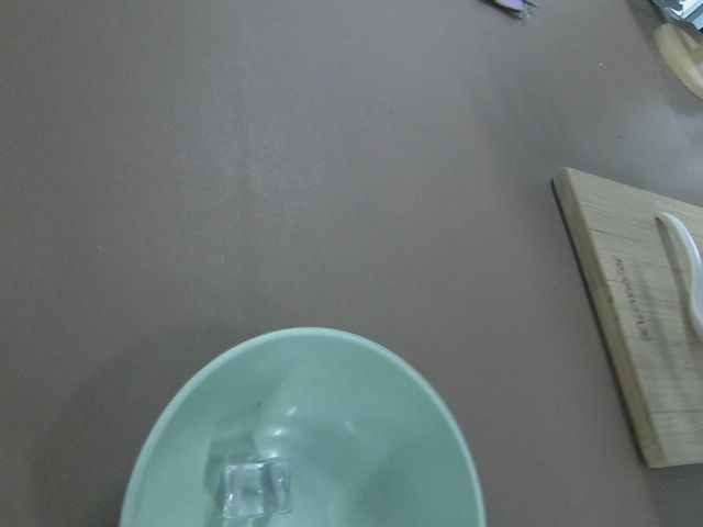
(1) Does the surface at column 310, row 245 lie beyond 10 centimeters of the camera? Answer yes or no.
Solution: yes
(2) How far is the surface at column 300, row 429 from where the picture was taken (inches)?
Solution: I'd say 9.2 inches.
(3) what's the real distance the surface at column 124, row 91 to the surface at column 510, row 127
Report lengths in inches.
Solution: Straight line: 12.4 inches.
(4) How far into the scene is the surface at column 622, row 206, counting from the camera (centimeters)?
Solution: The depth is 44.3 centimeters.
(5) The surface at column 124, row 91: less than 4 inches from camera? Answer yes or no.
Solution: no
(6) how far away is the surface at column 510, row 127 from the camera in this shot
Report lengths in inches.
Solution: Somewhere near 17.7 inches.
